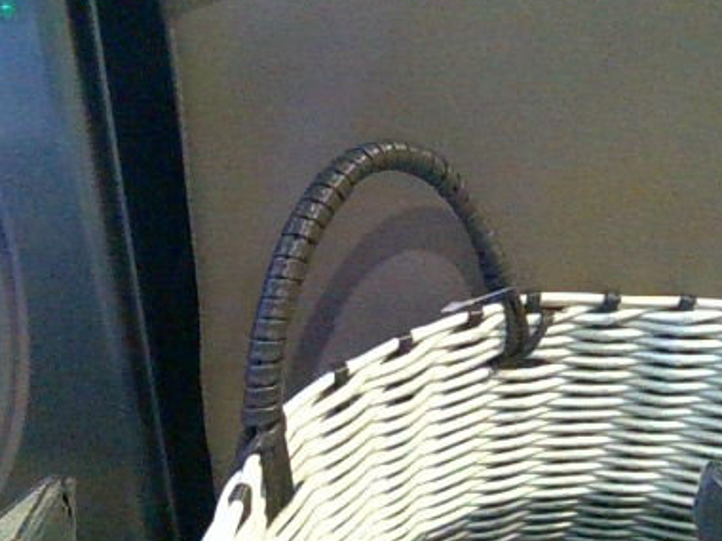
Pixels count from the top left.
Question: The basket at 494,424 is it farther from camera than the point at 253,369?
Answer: Yes

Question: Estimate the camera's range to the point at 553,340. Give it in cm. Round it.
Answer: The depth is 33 centimeters.

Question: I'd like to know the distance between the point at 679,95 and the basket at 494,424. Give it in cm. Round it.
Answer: roughly 16 centimeters

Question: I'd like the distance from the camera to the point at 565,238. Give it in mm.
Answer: It's 327 millimeters away.

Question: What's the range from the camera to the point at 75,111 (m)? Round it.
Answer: Close to 0.28 meters.

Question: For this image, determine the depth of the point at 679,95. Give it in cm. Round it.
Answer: I'd say 30 centimeters.

